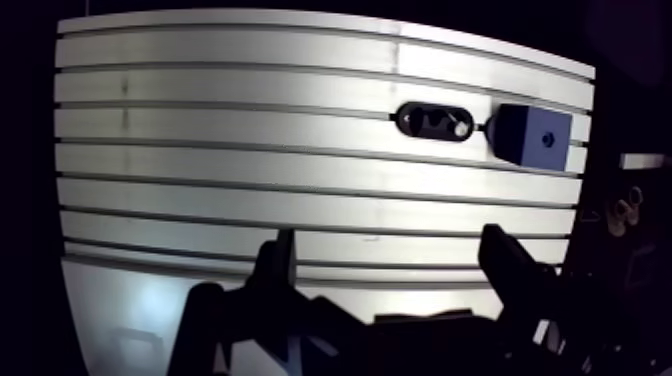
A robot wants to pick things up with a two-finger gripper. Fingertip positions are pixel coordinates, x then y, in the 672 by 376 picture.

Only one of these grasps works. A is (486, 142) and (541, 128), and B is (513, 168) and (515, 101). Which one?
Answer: B

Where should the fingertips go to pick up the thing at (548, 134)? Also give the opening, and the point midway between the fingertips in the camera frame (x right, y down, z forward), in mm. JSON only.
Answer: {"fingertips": [[523, 170], [533, 102]], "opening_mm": 90, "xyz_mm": [267, -72, 440]}

